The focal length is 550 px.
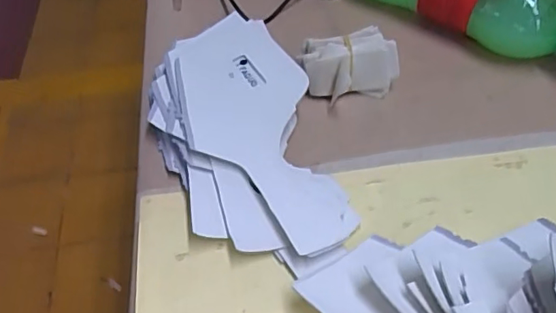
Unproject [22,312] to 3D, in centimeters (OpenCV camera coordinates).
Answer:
(-50.9, 31.2, 108.9)

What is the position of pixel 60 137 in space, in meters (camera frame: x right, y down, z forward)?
(-0.537, -0.048, 1.341)

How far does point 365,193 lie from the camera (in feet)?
1.223

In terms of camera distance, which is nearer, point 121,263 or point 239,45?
point 239,45

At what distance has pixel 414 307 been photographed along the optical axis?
296 millimetres

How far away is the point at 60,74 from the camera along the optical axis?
159.5 centimetres

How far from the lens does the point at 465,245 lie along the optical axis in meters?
0.326

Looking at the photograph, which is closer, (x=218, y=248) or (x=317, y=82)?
(x=218, y=248)

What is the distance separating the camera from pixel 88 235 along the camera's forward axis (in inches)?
47.09

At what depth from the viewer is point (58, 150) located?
1325 millimetres

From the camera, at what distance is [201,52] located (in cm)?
42.2

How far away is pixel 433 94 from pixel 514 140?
66 millimetres

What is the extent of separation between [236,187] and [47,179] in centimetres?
106.3

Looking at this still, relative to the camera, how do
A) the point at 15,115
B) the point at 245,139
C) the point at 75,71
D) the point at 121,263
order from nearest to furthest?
1. the point at 245,139
2. the point at 121,263
3. the point at 15,115
4. the point at 75,71

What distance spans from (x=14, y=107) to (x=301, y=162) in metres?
1.238

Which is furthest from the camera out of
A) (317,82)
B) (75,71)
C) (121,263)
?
(75,71)

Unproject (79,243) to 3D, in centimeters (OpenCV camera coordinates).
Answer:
(-43.1, 18.8, 118.5)

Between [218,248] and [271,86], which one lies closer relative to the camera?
[218,248]

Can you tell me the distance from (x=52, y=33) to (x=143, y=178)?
61.90 inches

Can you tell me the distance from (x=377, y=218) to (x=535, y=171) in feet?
0.375

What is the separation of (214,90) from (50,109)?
1.128 meters

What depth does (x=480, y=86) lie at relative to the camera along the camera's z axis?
42.7 cm

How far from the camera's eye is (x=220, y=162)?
1.197 ft
